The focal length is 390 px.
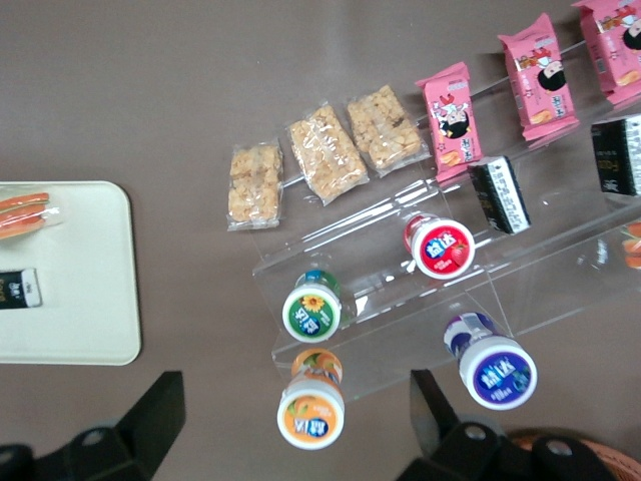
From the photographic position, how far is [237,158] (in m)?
0.501

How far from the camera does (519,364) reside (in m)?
0.302

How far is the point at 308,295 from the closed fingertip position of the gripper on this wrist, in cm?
21.1

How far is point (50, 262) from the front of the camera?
555 millimetres

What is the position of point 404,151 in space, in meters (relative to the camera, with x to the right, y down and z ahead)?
(0.092, -0.104, 0.448)

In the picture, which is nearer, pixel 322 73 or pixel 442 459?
pixel 442 459

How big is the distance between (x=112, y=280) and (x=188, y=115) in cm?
25.9

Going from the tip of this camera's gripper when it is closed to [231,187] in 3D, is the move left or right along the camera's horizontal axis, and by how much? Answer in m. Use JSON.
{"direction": "left", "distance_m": 0.108}

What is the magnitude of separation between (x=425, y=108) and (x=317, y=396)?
37.2 cm

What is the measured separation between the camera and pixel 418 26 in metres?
0.480

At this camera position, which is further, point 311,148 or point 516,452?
point 311,148

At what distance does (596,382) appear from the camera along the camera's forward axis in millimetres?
532

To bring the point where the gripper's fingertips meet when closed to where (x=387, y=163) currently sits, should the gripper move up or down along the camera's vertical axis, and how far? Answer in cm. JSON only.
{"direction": "up", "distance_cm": 14.4}

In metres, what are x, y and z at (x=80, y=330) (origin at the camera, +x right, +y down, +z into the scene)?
(-0.363, 0.133, 0.568)

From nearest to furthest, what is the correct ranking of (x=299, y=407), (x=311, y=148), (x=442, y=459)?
1. (x=442, y=459)
2. (x=299, y=407)
3. (x=311, y=148)

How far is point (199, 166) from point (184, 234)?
0.098 meters

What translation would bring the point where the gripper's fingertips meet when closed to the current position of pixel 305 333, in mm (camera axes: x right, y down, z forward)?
(-9, 36, 217)

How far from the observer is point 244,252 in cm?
53.9

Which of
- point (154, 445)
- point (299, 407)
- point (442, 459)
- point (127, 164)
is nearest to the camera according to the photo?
point (442, 459)

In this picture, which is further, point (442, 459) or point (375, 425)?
point (375, 425)

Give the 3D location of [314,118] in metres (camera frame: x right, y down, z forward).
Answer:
(-0.013, -0.153, 0.483)

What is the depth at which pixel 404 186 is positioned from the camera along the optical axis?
0.510m

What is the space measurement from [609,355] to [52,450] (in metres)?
0.843

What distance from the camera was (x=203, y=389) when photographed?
0.573 metres

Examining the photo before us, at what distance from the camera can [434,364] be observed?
1.782ft

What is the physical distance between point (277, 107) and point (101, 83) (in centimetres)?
24.3

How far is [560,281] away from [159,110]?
58.5cm
